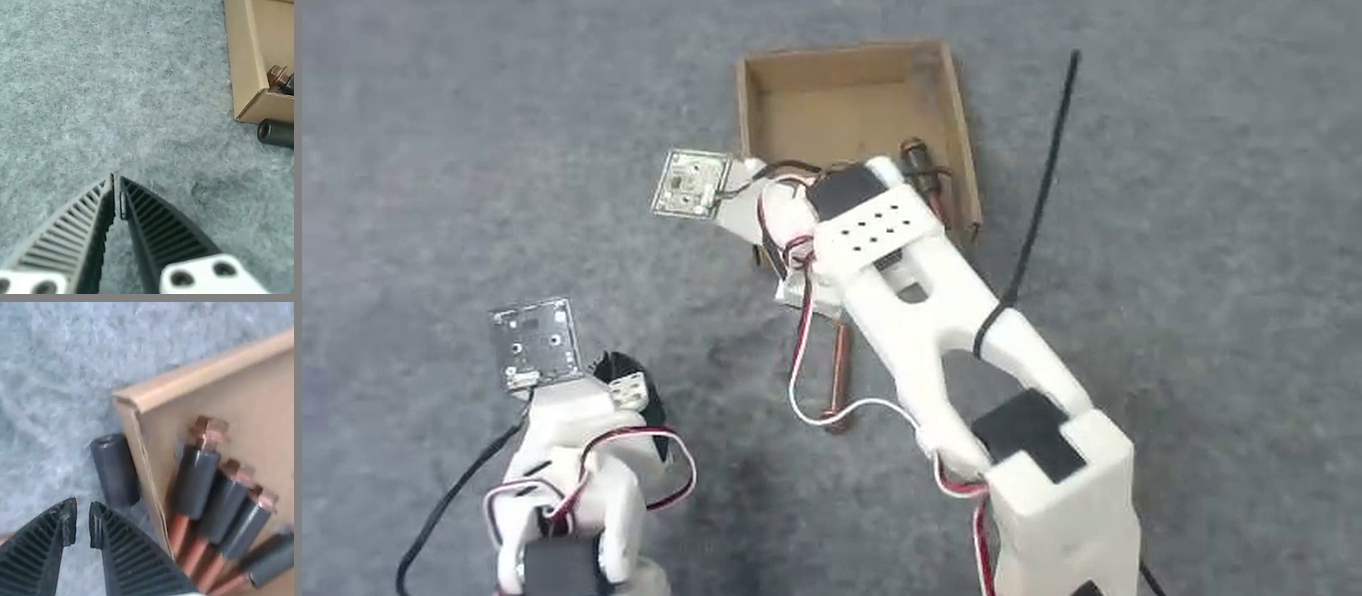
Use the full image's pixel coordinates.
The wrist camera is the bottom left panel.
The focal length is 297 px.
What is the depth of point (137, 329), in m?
0.136
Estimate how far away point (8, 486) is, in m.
0.139
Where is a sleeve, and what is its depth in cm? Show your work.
Position in the image: (115, 470)
Edges: (105, 435), (127, 507)
Size in the image = sqrt((127 - 105)**2 + (507 - 435)**2) = 75 px
Real size ~ 3.5 cm
Distance from the camera = focal length * real size / size in the image = 297 * 3.5 / 75 = 13.9 cm
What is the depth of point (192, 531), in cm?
15.8
